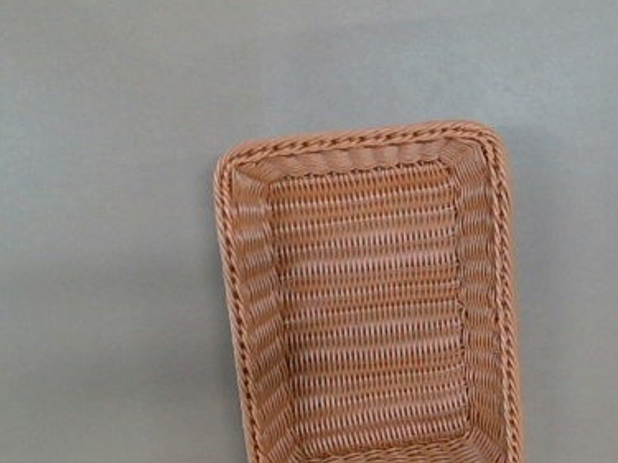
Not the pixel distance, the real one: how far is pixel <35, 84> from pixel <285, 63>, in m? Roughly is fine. 0.23
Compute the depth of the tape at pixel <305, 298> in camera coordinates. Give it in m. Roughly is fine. Not in view
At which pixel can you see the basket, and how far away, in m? <373, 317>, 0.60 m
